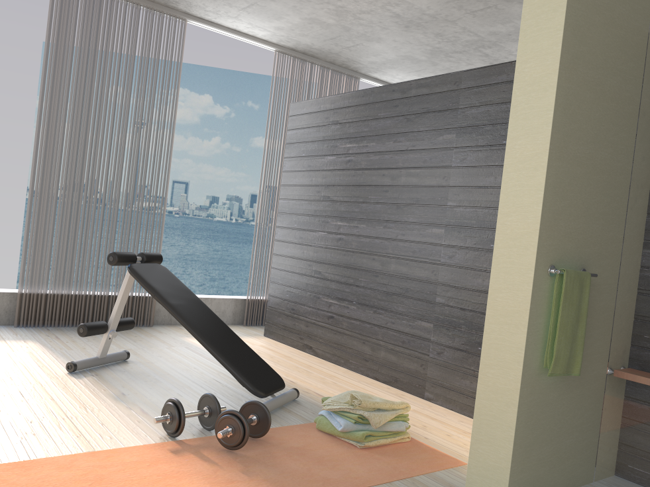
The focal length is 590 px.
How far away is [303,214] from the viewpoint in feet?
16.6

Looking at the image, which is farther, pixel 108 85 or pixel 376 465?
pixel 108 85

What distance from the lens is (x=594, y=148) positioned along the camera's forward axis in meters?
2.47

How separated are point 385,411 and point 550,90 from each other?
167cm

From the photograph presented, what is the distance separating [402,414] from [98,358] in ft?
6.38

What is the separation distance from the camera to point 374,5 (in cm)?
447

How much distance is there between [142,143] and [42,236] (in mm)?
1111

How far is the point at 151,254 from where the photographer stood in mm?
3716

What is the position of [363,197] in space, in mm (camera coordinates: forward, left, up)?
(4442, -291, 348)

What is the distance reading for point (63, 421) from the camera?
2.69 metres

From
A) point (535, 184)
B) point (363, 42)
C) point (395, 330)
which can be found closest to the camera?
point (535, 184)

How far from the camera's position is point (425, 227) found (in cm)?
392

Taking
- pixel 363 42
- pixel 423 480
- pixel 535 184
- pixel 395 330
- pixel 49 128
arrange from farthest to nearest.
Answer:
pixel 363 42, pixel 49 128, pixel 395 330, pixel 423 480, pixel 535 184

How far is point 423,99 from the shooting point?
4029 mm

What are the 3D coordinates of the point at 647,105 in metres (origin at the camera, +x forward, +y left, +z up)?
(2.02, -1.11, 0.47)

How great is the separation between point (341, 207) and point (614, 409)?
2.88 m

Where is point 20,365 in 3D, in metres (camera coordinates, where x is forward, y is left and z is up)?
(3.52, 1.83, -0.73)

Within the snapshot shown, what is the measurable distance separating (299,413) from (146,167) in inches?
111

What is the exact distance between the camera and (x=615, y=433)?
2.01m

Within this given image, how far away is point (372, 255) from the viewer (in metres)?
4.31

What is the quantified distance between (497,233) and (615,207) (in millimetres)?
631

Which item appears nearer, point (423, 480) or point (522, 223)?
point (522, 223)

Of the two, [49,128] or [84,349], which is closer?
[84,349]
